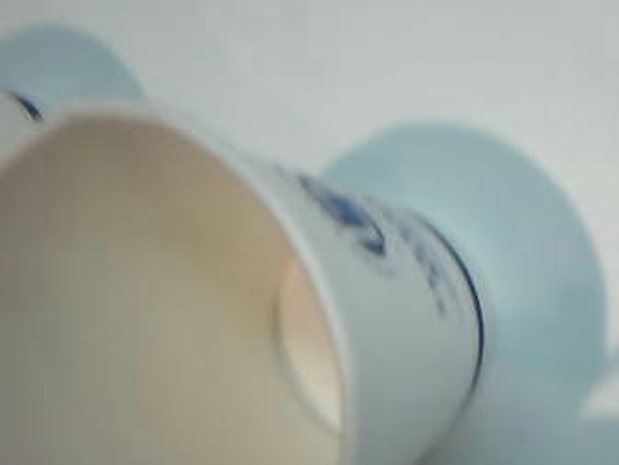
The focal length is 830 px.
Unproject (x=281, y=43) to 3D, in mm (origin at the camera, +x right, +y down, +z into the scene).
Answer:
(-6, -45, 203)

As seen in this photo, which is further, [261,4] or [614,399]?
[261,4]

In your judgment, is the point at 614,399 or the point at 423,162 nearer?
the point at 614,399

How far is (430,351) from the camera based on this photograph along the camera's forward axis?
13.7cm

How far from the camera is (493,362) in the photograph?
177 millimetres

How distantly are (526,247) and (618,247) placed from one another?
0.019 m

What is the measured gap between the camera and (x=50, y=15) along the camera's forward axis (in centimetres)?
23.9

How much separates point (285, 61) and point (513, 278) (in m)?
0.076

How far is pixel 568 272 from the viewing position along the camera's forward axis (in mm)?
169

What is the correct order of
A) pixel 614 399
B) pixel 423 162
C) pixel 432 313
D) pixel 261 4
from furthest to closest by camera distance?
pixel 261 4 > pixel 423 162 > pixel 614 399 > pixel 432 313

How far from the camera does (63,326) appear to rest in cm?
14.4

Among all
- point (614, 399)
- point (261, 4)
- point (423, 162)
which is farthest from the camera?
point (261, 4)

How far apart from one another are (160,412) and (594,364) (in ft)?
0.284

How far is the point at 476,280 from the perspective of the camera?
0.175 m

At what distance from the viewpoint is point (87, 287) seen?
14.5 cm

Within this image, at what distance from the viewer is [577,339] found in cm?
16.8

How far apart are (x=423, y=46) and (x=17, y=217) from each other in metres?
0.096

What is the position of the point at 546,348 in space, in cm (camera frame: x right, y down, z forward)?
(5.0, 2.4, 17.1)

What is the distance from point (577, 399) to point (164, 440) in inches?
3.26

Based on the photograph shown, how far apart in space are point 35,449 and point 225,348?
0.051 m

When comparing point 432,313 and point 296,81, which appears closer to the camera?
point 432,313

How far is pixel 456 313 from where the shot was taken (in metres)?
0.154

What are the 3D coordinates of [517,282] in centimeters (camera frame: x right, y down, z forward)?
(4.4, 1.1, 17.4)
